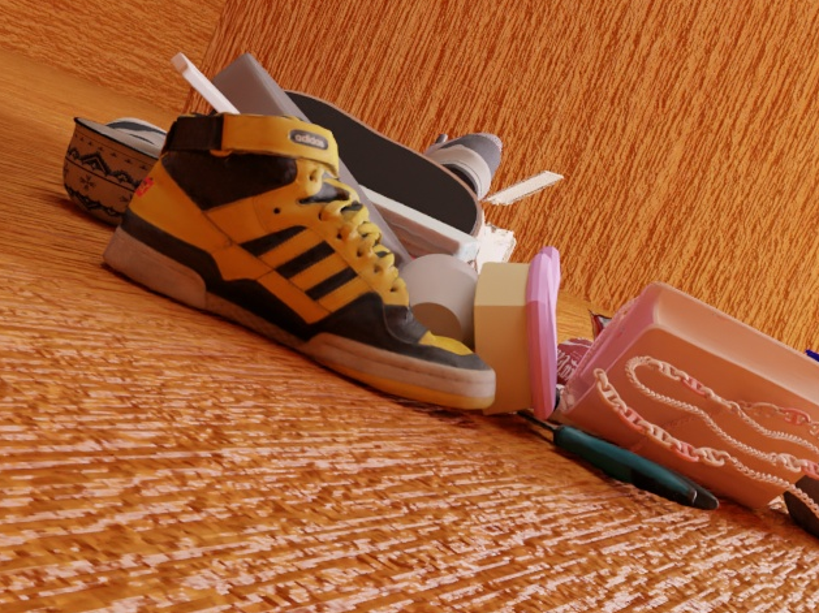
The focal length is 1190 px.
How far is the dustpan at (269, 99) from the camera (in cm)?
80.5
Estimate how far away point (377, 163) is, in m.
1.07
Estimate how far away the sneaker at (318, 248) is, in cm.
68.3
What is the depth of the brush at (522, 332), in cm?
80.3
